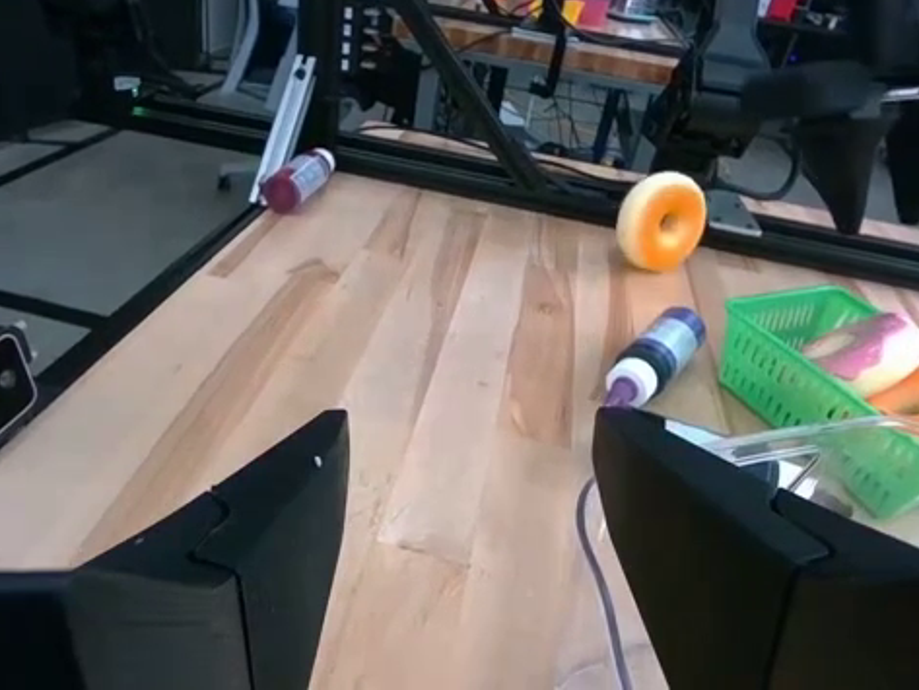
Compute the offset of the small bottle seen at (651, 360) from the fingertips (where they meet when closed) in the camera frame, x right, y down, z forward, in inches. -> (5.0, -0.1, 10.9)
